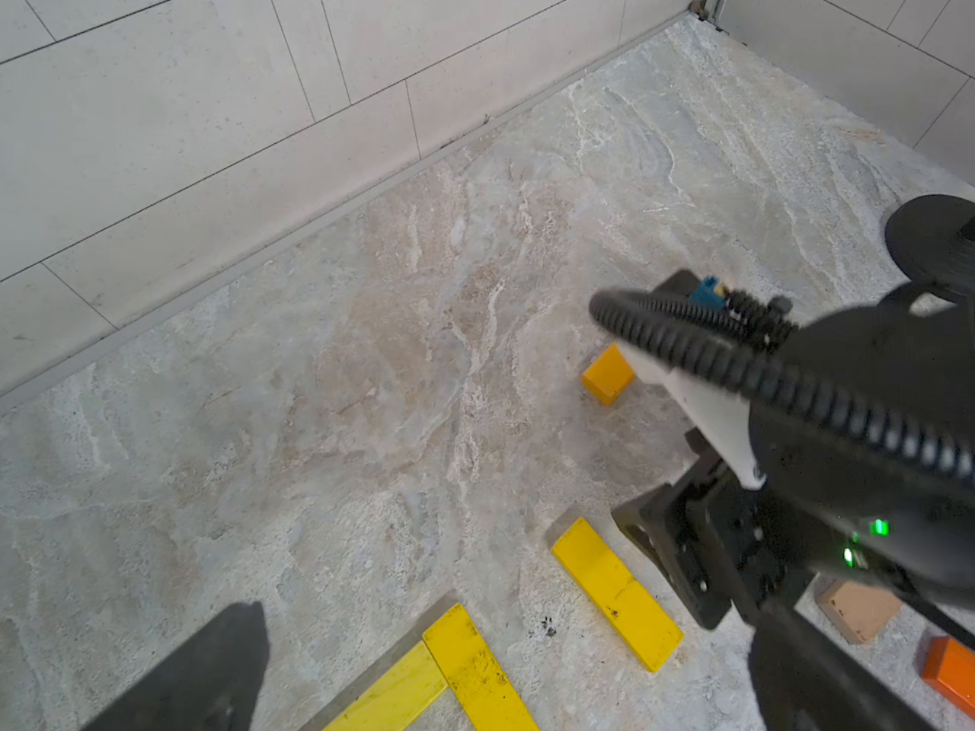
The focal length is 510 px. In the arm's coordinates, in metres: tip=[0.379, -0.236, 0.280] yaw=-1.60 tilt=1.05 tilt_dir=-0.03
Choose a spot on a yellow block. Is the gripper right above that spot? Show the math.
Yellow block: pixel (598, 569)
Spot straight below the gripper: (506, 665)
Gap right in the image: about 0.061 m
Gap up in the image: about 0.049 m
Image right, in the arm's axes = (cos(yaw), sin(yaw)) = (cos(-1.60), sin(-1.60)) = (-0.029, -1.000)
Image up, in the arm's axes = (-sin(yaw), cos(yaw)) = (1.000, -0.029)
Move = gap right * image right + gap up * image up = 0.061 * (-0.029, -1.000) + 0.049 * (1.000, -0.029) = (0.047, -0.062) m
Target = tip + move = (0.379, -0.236) + (0.047, -0.062) = (0.426, -0.298) m
Distance to move = sqrt(0.047^2 + (-0.062)^2) = 0.078 m
Lined up (within 0.02 m)? 0.078 >= 0.02, so no
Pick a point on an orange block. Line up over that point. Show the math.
Orange block: pixel (963, 678)
Spot straight below the gripper: (506, 665)
Gap right in the image: about 0.281 m
Gap up in the image: about -0.007 m
Image right, in the arm's axes = (cos(yaw), sin(yaw)) = (cos(-1.60), sin(-1.60)) = (-0.029, -1.000)
Image up, in the arm's axes = (-sin(yaw), cos(yaw)) = (1.000, -0.029)
Move = gap right * image right + gap up * image up = 0.281 * (-0.029, -1.000) + (-0.007) * (1.000, -0.029) = (-0.015, -0.281) m
Target = tip + move = (0.379, -0.236) + (-0.015, -0.281) = (0.364, -0.517) m
Distance to move = sqrt((-0.015)^2 + (-0.281)^2) = 0.281 m
Already lined up (within 0.02 m)? 0.281 >= 0.02, so no
